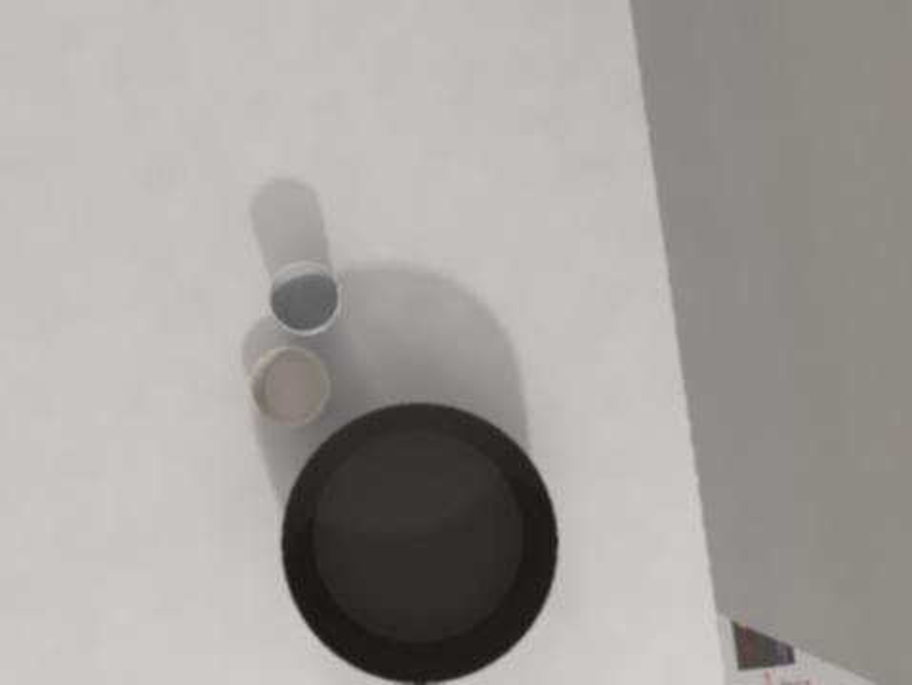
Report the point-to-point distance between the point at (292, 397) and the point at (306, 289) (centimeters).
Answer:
about 11.1 cm
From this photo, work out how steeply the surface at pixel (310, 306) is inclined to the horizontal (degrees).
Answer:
about 0°
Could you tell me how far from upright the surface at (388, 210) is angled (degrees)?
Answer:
about 90°
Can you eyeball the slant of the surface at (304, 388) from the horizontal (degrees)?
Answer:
about 0°
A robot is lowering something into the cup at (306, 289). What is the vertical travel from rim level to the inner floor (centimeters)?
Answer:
about 6.2 cm
